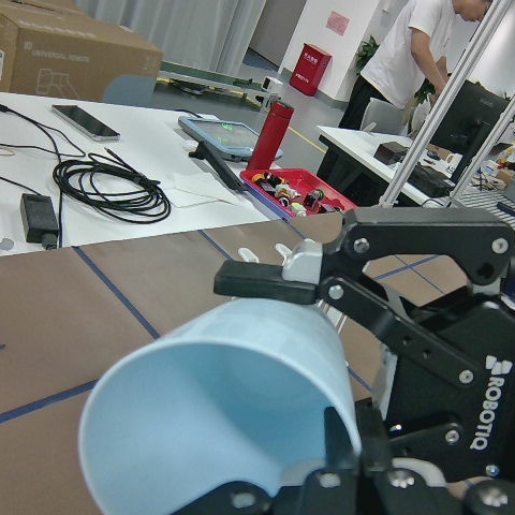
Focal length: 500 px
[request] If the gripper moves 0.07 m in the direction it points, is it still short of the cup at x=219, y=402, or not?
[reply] no
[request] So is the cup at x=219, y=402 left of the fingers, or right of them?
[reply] left
